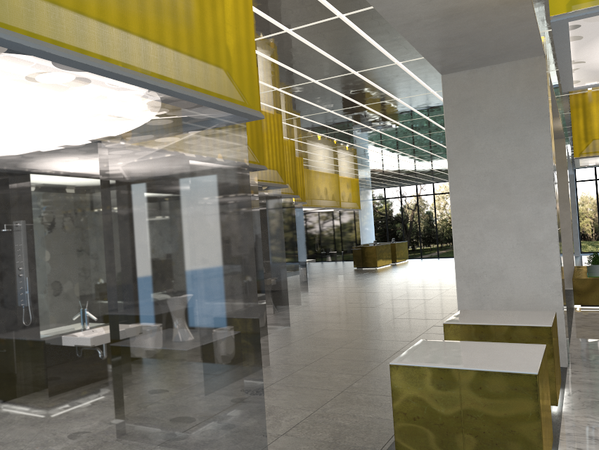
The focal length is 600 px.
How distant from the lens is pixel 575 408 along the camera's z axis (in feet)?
30.6

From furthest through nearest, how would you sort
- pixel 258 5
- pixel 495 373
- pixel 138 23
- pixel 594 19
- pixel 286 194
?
pixel 286 194 → pixel 258 5 → pixel 495 373 → pixel 594 19 → pixel 138 23

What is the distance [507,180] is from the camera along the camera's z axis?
12158 millimetres

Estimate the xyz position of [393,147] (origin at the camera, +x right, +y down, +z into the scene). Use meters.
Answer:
(3.69, -3.20, 27.06)

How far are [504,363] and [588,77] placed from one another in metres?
3.66

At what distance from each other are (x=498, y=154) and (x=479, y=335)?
13.6 feet

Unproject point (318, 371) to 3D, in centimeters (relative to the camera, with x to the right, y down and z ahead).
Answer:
(30, 270, 1154)

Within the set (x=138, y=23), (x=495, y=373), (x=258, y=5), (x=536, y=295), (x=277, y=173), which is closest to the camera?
(x=138, y=23)

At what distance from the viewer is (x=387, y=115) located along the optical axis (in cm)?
1925

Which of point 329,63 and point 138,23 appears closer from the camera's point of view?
point 138,23

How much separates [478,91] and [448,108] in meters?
0.55

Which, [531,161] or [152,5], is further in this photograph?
[531,161]

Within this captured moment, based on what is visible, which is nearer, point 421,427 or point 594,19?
point 594,19

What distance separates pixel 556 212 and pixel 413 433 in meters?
6.55

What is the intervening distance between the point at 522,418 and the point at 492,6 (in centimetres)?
535

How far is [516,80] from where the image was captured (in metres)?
12.1

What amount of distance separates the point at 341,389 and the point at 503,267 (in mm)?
3939

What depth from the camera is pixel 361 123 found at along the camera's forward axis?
20479 mm

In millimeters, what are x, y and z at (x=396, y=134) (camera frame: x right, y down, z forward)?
(3317, -3232, 23501)

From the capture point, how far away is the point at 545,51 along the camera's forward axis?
1235 centimetres

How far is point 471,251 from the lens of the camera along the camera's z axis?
12377mm

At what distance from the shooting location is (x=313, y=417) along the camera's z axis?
866 cm

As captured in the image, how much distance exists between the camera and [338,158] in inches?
1142
